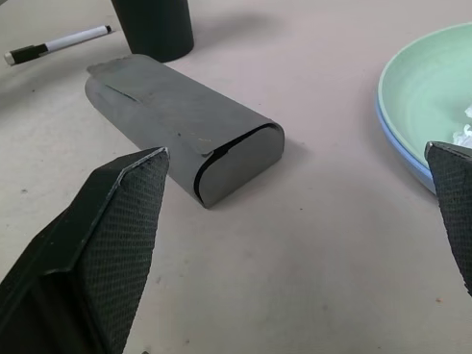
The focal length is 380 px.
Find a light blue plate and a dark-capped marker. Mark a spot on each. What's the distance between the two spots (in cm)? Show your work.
Light blue plate: at (393, 136), depth ≈ 18.4 cm
Dark-capped marker: at (60, 41), depth ≈ 40.9 cm
Gap in the image plane ≈ 29.8 cm
Depth gap = 40.9 − 18.4 = 22.5 cm
Straight-line distance = √(gap in the image plane² + depth gap²) = √(29.8² + 22.5²) = 37.3 cm
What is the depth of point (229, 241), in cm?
18.3
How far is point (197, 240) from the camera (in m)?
0.186
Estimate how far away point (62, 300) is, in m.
0.057
